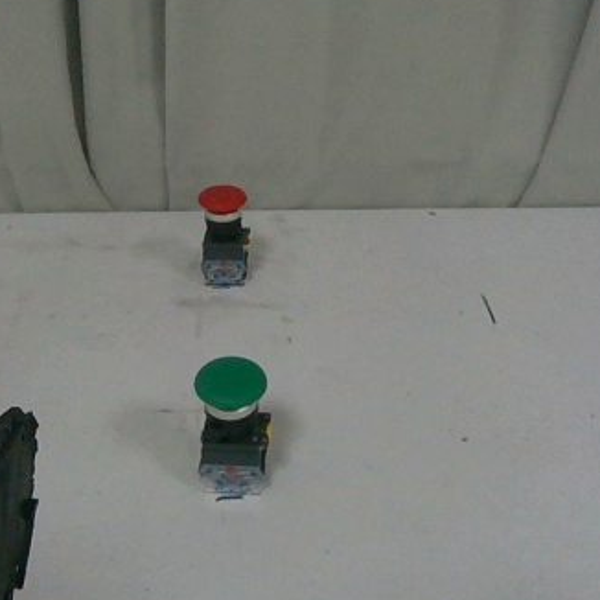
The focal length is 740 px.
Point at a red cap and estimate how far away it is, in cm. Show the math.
Pixel: (218, 199)
Opposite edges: (197, 199), (247, 199)
Size in the image = 247 - 197 = 50 px
Real size: about 3.8 cm
Depth = focal length * real size / size in the image = 740 * 3.8 / 50 = 56.2 cm
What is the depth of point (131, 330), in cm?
54.7
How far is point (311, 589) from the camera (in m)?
0.36
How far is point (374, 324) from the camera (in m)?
0.55
